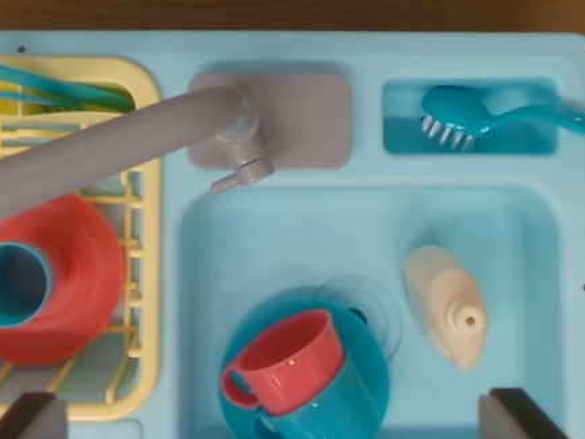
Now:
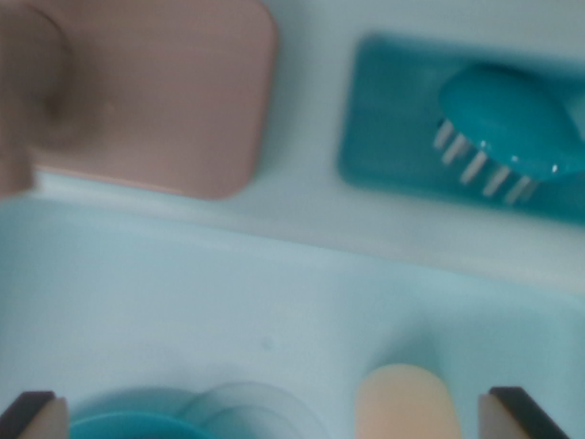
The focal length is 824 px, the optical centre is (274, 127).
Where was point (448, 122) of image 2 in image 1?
[429, 116]
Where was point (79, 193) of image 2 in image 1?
[268, 179]
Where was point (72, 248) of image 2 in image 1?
[235, 222]
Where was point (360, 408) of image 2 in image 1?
[409, 269]
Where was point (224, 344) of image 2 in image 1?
[326, 258]
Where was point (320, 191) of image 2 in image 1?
[379, 158]
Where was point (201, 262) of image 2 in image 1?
[306, 216]
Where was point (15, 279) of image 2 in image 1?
[209, 244]
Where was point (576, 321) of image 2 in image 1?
[506, 208]
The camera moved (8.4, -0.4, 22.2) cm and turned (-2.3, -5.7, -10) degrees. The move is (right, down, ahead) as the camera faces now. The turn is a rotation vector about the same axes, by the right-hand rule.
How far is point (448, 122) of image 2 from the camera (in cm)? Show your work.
In image 1: (429, 116)
Lens distortion: small
Corrected for the turn = (429, 116) rotated by (2.3, 5.7, 10) degrees = (518, 117)
Parallax in x = 518 - 448 = 70 px
Pixels from centre = 518 - 274 = 244 px
Depth = (focal length * move right - pixels from centre * move ahead) / parallax = (824 * 8.4 - 244 * 22.2) / 70 = (6921.6 - 5416.8) / 70 = 1504.8 / 70 = 21.5 cm
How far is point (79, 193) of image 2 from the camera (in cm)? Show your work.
In image 1: (268, 179)
Lens distortion: small
Corrected for the turn = (268, 179) rotated by (2.3, 5.7, 10) degrees = (344, 151)
Parallax in x = 344 - 79 = 265 px
Pixels from centre = 344 - 274 = 70 px
Depth = (focal length * move right - pixels from centre * move ahead) / parallax = (824 * 8.4 - 70 * 22.2) / 265 = (6921.6 - 1554) / 265 = 5367.6 / 265 = 20.3 cm
